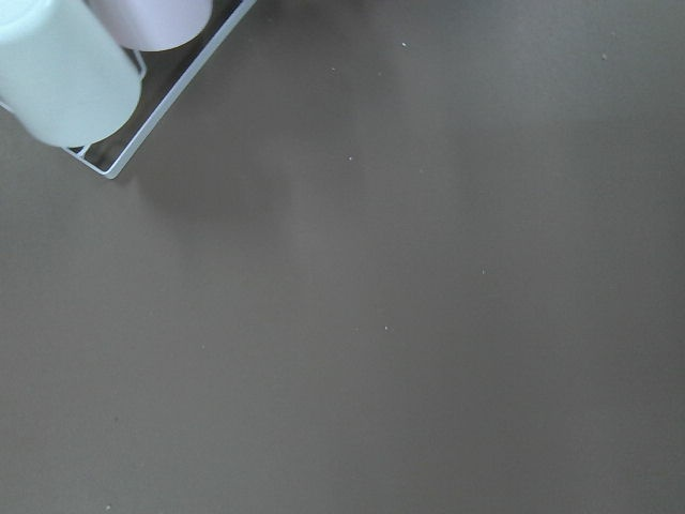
What's the camera's distance to the point at (133, 100)?
=> 31.0 cm
Estimate how far from the lens the point at (443, 106) is.
=> 42.2 cm
What's the depth to the point at (17, 341)?
=> 37.0 cm
The point at (280, 129): more than 70 cm from the lens or not?
=> No
Depth to the point at (535, 129), please.
=> 42.8 cm
If I'm looking through this camera, how far away is the point at (279, 289)?
=> 39.2 cm
Tell me the distance from the camera to the point at (383, 321).
=> 39.7 cm
